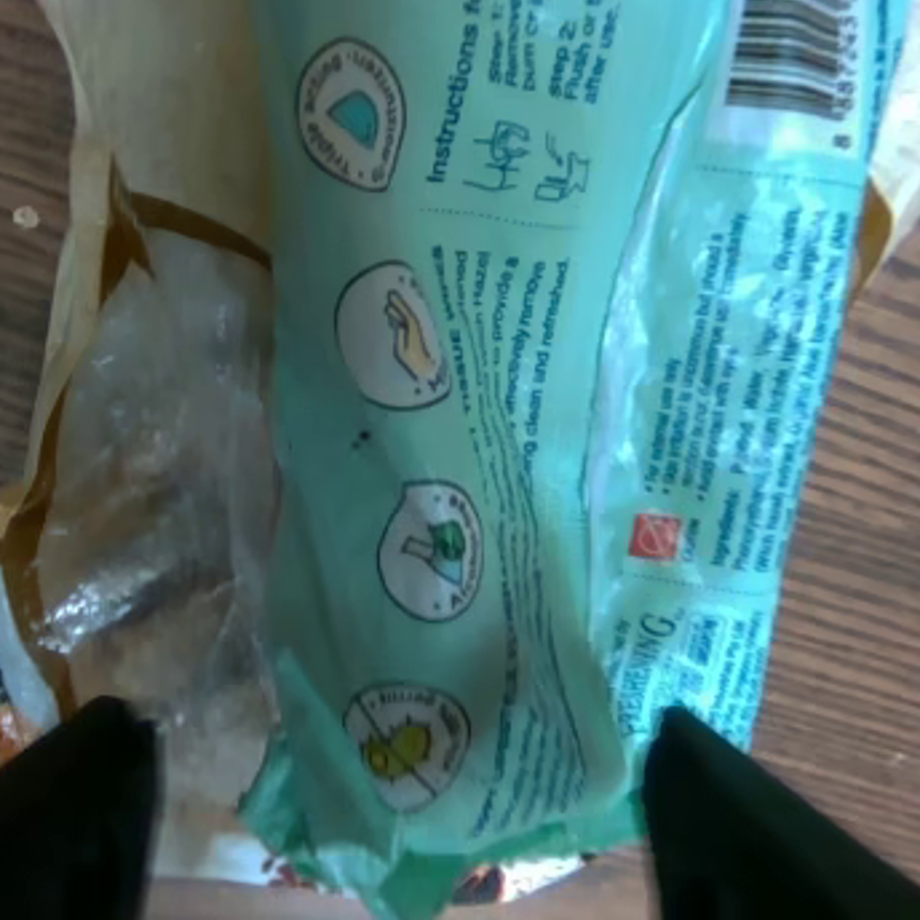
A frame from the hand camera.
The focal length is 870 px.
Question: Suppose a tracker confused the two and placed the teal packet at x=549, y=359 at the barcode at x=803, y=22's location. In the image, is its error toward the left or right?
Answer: right

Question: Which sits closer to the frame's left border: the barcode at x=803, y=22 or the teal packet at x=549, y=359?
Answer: the teal packet

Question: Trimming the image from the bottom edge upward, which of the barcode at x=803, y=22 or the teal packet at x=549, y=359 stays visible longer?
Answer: the barcode

